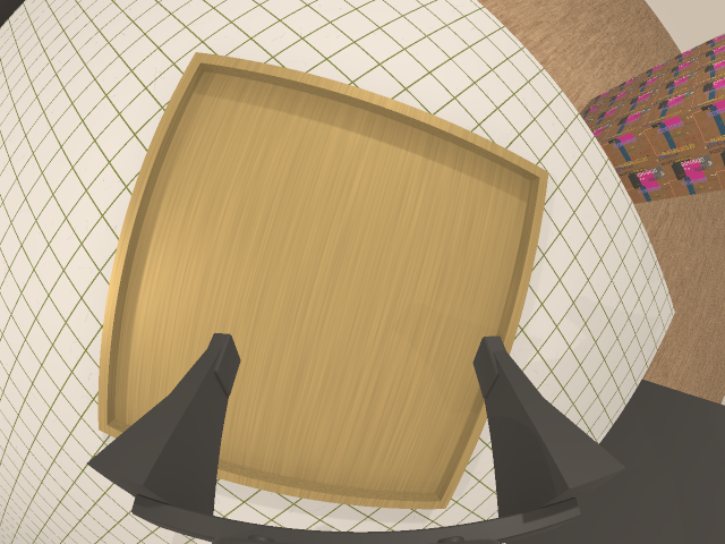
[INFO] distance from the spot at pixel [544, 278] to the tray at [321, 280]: 15.6 centimeters
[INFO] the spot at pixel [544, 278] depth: 20.5 centimeters
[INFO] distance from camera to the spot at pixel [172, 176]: 16.0 centimeters
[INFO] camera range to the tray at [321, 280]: 17.6 centimeters
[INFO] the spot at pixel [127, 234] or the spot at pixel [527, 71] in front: the spot at pixel [127, 234]
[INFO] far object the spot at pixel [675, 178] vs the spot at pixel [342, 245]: the spot at pixel [675, 178]
